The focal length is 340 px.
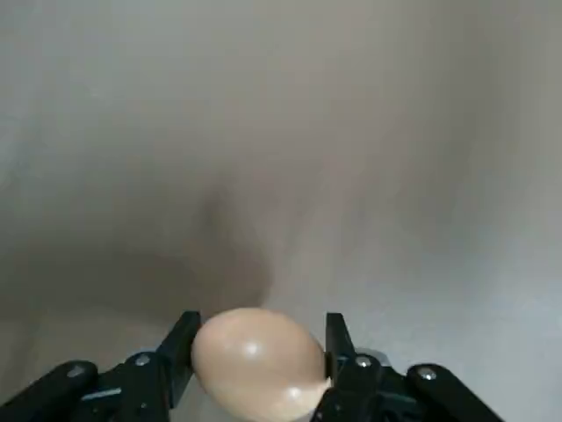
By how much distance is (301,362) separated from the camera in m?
0.13

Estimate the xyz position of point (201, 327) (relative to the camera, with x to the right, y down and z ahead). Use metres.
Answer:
(-0.034, 0.047, 0.143)

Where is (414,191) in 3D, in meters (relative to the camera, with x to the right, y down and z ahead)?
(0.078, -0.015, 0.201)

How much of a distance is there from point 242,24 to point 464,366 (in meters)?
0.24

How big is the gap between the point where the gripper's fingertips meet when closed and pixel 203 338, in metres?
0.03

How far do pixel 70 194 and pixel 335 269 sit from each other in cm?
13.3

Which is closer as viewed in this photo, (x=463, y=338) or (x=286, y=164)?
(x=286, y=164)

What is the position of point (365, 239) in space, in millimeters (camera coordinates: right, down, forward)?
(47, 13, 192)

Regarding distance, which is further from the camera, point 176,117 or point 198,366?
point 176,117

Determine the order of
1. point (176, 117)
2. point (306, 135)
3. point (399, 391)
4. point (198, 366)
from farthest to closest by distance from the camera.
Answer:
1. point (306, 135)
2. point (176, 117)
3. point (198, 366)
4. point (399, 391)

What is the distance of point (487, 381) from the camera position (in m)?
0.22

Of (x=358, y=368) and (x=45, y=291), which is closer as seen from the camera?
(x=358, y=368)

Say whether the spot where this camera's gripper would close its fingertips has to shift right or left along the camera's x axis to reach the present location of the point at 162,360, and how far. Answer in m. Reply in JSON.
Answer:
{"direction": "left", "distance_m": 0.031}

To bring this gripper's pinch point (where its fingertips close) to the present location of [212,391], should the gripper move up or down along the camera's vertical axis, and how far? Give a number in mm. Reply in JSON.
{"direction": "down", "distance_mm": 18}

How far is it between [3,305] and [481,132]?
271 mm

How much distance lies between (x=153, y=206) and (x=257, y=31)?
0.10m

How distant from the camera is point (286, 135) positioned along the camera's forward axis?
178 mm

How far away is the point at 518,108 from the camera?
226 millimetres

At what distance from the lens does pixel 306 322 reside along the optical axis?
181mm

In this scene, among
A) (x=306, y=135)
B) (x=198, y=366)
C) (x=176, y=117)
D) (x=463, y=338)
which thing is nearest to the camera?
(x=198, y=366)

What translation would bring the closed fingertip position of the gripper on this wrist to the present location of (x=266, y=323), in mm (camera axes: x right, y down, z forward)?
(2, -6, -14)

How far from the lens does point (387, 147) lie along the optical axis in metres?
0.20

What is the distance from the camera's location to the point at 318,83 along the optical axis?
18.2 centimetres

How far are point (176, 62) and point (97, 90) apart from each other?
1.46 inches

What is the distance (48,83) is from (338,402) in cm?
16.5

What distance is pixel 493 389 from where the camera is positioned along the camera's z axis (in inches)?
8.60

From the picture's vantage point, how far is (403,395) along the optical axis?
0.317ft
